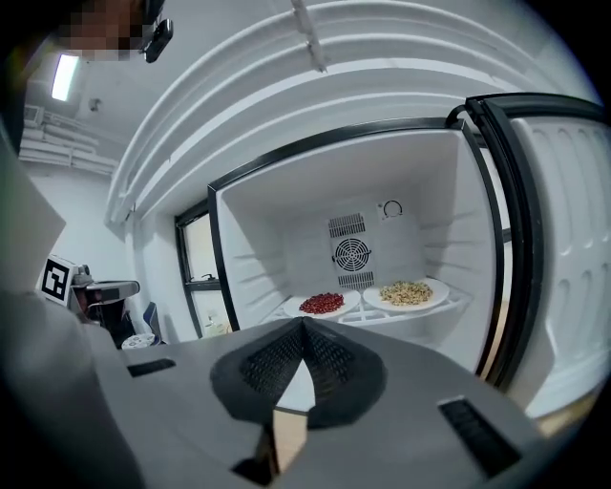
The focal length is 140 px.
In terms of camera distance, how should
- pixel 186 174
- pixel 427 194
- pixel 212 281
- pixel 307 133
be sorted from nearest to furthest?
1. pixel 427 194
2. pixel 307 133
3. pixel 186 174
4. pixel 212 281

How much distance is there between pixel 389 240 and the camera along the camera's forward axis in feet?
1.05

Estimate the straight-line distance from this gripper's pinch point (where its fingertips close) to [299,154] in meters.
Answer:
0.18

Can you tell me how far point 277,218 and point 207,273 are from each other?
4.684ft

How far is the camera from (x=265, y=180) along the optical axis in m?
0.20

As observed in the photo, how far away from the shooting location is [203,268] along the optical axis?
1371mm

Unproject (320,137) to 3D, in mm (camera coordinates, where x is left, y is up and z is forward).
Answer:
(-19, 139, 155)

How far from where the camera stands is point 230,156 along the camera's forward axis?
86.9 centimetres

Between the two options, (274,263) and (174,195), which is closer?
(274,263)

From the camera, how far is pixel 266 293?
0.922 feet

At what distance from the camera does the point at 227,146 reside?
86.9cm

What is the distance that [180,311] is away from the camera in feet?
4.29

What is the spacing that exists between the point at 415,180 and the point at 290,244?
334mm

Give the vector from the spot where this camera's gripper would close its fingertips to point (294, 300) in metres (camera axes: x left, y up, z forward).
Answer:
(0.018, -0.076, 0.233)

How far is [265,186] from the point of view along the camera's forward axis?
0.21 meters

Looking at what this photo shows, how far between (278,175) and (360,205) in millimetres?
230

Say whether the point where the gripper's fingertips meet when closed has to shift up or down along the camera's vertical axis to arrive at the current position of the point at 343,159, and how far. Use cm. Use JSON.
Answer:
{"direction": "up", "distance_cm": 17.2}

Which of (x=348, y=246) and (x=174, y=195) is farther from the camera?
(x=174, y=195)

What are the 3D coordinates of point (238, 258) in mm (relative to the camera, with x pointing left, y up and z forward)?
(110, -18, 225)

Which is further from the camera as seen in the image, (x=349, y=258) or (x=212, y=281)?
(x=212, y=281)

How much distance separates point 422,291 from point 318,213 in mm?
290

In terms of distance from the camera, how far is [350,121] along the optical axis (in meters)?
0.69

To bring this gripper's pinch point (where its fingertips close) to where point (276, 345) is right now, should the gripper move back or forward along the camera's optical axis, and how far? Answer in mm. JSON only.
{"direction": "back", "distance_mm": 33}

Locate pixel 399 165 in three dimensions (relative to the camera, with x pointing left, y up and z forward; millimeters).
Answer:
(-151, 131, 188)

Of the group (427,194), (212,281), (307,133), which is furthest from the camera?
(212,281)

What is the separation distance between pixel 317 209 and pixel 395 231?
20.4 cm

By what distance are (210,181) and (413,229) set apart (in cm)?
142.3
